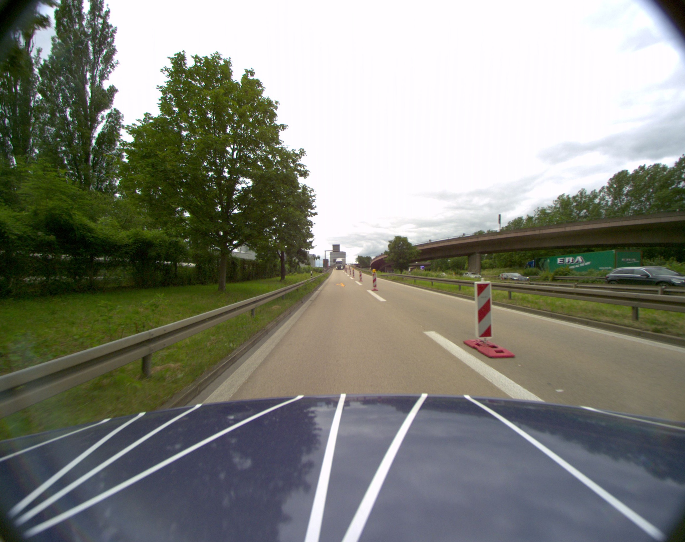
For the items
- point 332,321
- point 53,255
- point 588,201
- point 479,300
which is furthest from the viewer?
point 588,201

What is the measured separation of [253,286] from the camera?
1881 centimetres

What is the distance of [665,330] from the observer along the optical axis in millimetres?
5172

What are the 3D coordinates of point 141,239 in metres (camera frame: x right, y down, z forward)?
(-10.17, -1.69, 12.10)

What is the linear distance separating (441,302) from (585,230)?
41.9 meters

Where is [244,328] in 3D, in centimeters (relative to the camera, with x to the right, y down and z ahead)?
(-266, 145, 642)

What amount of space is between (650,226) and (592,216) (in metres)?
25.8

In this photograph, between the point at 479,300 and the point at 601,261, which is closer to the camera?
the point at 479,300

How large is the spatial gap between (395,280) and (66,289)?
2438cm

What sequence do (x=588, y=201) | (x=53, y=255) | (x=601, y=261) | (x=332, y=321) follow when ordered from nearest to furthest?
(x=332, y=321), (x=53, y=255), (x=601, y=261), (x=588, y=201)

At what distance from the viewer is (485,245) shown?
1897 inches

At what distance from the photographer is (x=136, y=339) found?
4980mm

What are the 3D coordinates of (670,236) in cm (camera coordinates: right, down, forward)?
(4694, -538, 3457)

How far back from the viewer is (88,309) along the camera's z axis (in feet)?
24.4

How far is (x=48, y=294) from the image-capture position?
8.75 metres

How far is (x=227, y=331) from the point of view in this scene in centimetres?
636

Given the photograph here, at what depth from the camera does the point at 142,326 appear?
20.3 ft

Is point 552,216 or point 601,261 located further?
point 552,216

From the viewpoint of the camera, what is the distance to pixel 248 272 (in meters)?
26.2

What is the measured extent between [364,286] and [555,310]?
1602cm

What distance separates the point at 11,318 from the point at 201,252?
1400cm

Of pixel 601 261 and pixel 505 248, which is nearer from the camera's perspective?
pixel 601 261

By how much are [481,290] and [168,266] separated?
1718 centimetres
